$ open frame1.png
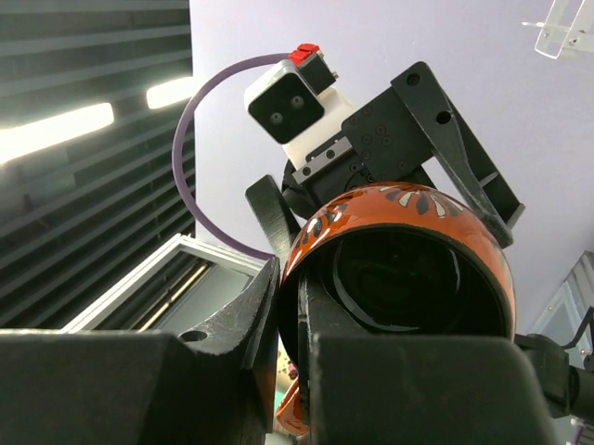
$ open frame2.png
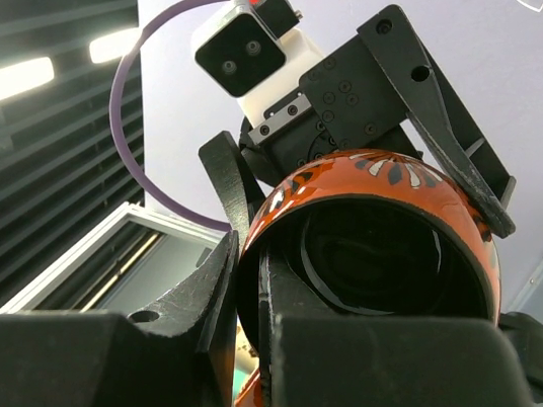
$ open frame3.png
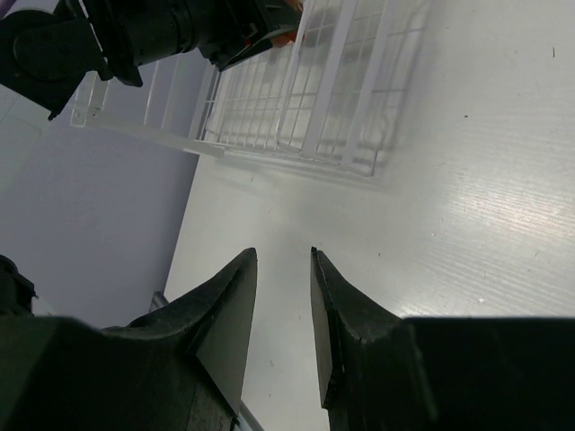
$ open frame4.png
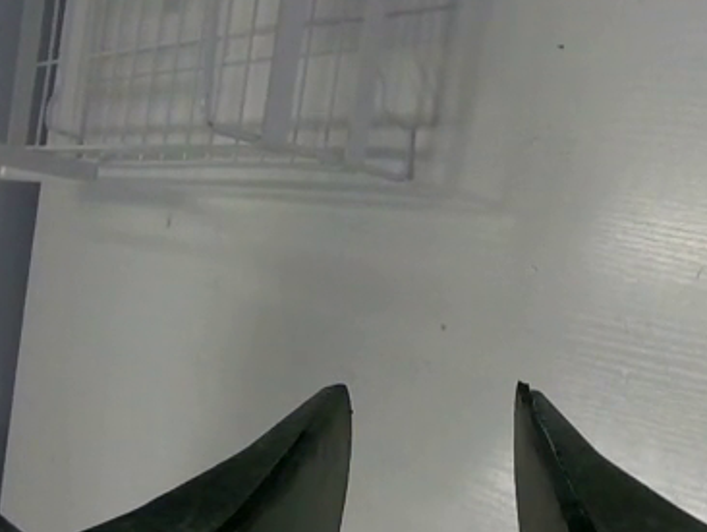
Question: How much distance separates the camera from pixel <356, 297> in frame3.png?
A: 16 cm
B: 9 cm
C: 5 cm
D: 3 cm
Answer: B

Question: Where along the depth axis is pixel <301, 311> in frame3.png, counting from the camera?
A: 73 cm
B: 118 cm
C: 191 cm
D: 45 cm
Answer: D

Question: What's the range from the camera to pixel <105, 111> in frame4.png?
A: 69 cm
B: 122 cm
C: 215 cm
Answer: A

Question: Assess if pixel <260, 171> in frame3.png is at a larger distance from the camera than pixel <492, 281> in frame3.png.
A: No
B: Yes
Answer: B

